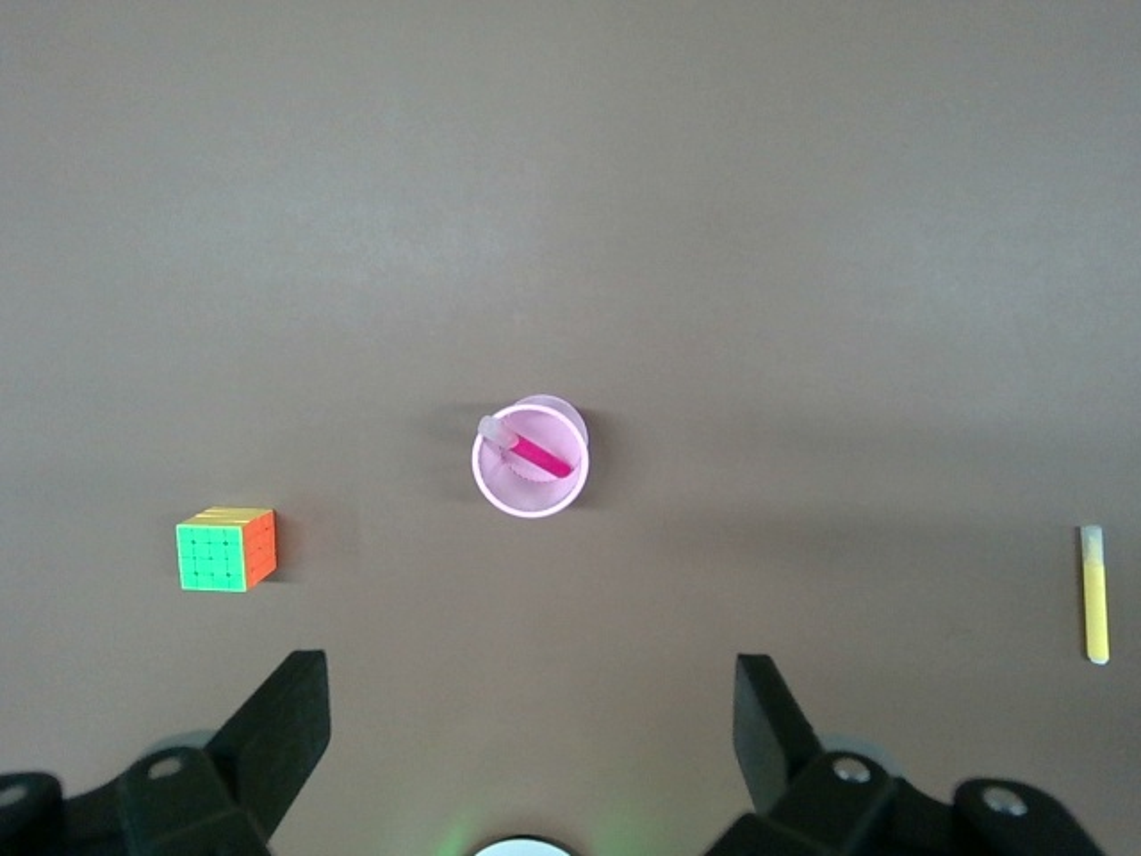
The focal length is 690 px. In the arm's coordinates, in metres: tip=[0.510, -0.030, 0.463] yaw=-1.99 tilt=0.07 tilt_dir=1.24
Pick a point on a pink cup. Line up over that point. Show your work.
Pink cup: pixel (521, 489)
Where the gripper would land: (599, 455)
Error right in the image ≈ -0.066 m
Error up in the image ≈ -0.024 m
Image right, in the arm's axes = (cos(yaw), sin(yaw)) = (cos(-1.99), sin(-1.99)) = (-0.407, -0.913)
Image up, in the arm's axes = (-sin(yaw), cos(yaw)) = (0.913, -0.407)
Move = error right × image right + error up × image up = -0.066 × (-0.407, -0.913) + (-0.024) × (0.913, -0.407) = (0.005, 0.070) m
Target = tip + move = (0.510, -0.030) + (0.005, 0.070) = (0.515, 0.040) m
Distance to move = √(0.005² + 0.070²) = 0.070 m
Already lined up (within 0.02 m)? 0.070 ≥ 0.02, so no
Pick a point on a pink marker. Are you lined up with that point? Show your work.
Pink marker: pixel (492, 428)
Where the gripper would land: (599, 455)
Error right in the image ≈ -0.080 m
Error up in the image ≈ 0.032 m
Image right, in the arm's axes = (cos(yaw), sin(yaw)) = (cos(-1.99), sin(-1.99)) = (-0.407, -0.913)
Image up, in the arm's axes = (-sin(yaw), cos(yaw)) = (0.913, -0.407)
Move = error right × image right + error up × image up = -0.080 × (-0.407, -0.913) + 0.032 × (0.913, -0.407) = (0.062, 0.060) m
Target = tip + move = (0.510, -0.030) + (0.062, 0.060) = (0.572, 0.030) m
Distance to move = √(0.062² + 0.060²) = 0.086 m
Lined up (within 0.02 m)? 0.086 ≥ 0.02, so no
